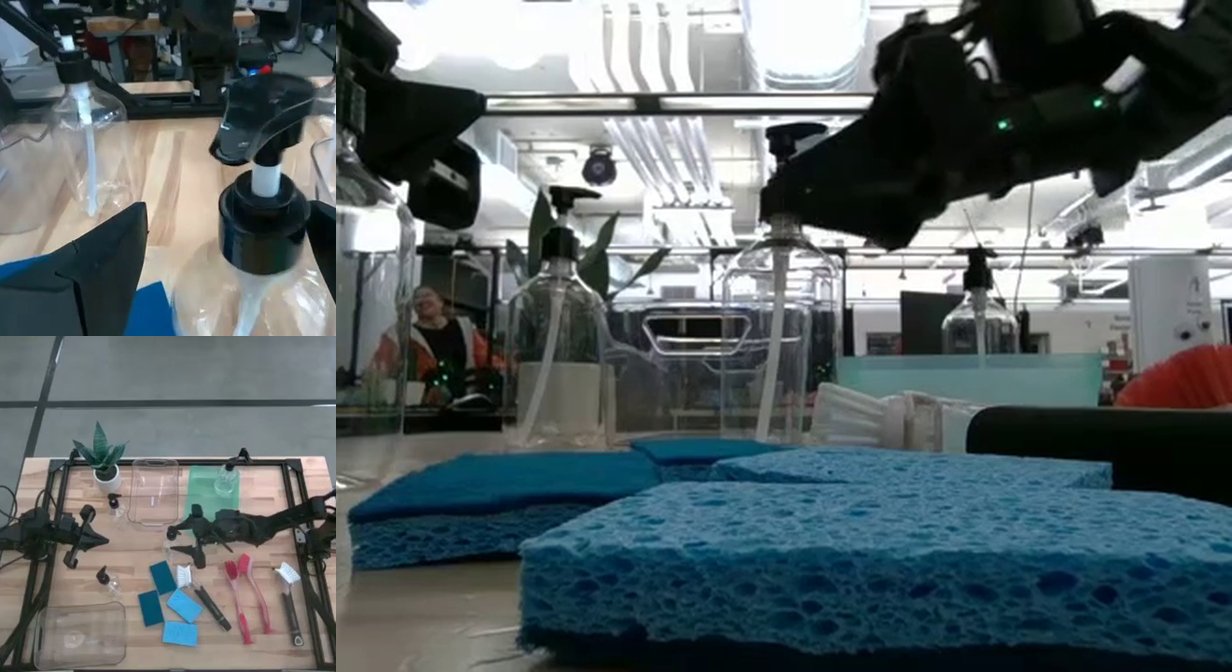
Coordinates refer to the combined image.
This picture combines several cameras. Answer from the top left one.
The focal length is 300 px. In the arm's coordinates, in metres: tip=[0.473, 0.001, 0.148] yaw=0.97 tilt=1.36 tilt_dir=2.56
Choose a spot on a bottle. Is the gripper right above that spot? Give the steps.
Bottle: at (259, 270)
Spot straight below the gripper: (234, 217)
Error right in the image ≈ 0.007 m
Error up in the image ≈ -0.018 m
Image right, in the arm's axes = (cos(yaw), sin(yaw)) = (cos(0.97), sin(0.97)) = (0.565, 0.825)
Image up, in the arm's axes = (-sin(yaw), cos(yaw)) = (-0.825, 0.565)
Move = error right * image right + error up * image up = 0.007 * (0.565, 0.825) + (-0.018) * (-0.825, 0.565) = (0.019, -0.004) m
Goal = tip + move = (0.473, 0.001) + (0.019, -0.004) = (0.492, -0.003) m
Length of the move = sqrt(0.019^2 + (-0.004)^2) = 0.019 m
Lined up (within 0.02 m)? 0.019 < 0.02, so yes
